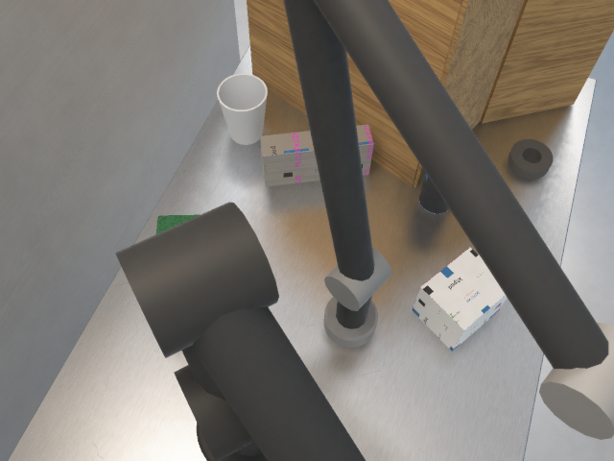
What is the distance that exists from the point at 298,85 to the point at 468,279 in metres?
0.442

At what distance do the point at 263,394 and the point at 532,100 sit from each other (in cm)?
77.4

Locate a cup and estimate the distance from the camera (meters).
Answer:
(244, 98), 1.100 meters

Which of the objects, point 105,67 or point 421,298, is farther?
point 105,67

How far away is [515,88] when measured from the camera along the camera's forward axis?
42.50 inches

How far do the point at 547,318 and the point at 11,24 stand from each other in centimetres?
66.6

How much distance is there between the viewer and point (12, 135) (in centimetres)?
82.2

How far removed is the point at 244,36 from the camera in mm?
2152

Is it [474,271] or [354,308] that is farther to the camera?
[474,271]

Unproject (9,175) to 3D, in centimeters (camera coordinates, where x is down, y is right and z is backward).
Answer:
(-7.1, -38.5, -83.9)

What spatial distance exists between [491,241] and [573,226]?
1.457 meters

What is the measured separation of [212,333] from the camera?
0.582 meters

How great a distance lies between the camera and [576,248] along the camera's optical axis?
175.6cm

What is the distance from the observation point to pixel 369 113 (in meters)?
1.016

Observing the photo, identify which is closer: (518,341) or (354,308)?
(354,308)

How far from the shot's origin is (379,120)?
1.011m

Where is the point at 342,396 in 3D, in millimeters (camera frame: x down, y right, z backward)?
(228, 48, -894)

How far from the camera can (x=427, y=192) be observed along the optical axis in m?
1.010
